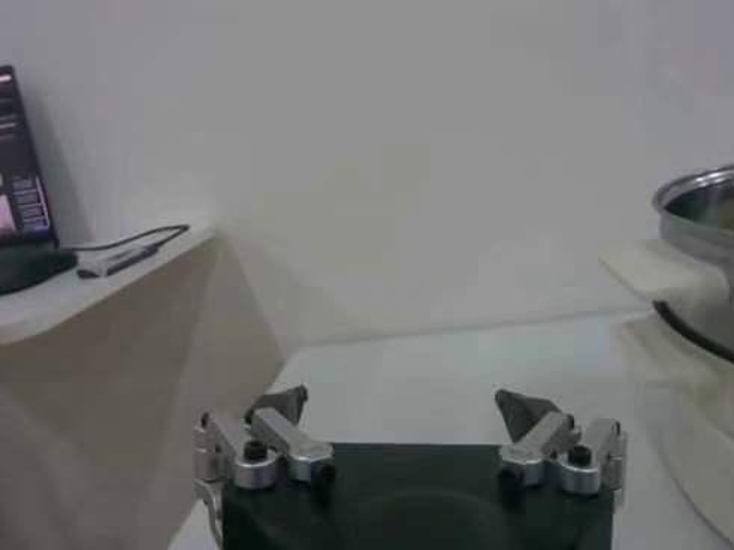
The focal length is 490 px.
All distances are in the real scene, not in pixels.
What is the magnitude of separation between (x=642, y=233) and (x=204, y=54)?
63.2 cm

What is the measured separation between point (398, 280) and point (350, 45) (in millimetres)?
317

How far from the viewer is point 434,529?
0.123m

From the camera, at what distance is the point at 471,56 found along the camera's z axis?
0.608 meters

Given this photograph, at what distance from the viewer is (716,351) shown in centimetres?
27.9

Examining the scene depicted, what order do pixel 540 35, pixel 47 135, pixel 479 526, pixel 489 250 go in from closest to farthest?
pixel 479 526
pixel 540 35
pixel 489 250
pixel 47 135

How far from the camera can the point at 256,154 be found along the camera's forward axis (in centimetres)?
69.7

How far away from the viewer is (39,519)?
3.203 ft

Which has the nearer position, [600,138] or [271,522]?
[271,522]

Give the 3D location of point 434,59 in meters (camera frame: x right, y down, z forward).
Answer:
(0.085, -0.272, 0.618)

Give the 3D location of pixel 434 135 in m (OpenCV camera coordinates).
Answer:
(0.089, -0.183, 0.644)

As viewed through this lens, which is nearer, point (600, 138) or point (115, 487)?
point (600, 138)

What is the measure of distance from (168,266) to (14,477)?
0.575m

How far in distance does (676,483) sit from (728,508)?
0.230ft

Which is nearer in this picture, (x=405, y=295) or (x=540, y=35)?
(x=540, y=35)

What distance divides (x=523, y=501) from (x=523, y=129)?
1.872ft

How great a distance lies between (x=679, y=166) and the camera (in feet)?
1.974

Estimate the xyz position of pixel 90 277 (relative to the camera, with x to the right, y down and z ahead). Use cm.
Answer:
(-29.5, 0.2, 53.4)

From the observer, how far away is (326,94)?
2.149 ft

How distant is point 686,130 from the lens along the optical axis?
1.931 ft

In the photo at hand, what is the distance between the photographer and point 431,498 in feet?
0.443

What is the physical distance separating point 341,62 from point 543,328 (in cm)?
44.1

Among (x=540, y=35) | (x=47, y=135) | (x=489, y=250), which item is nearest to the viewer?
(x=540, y=35)
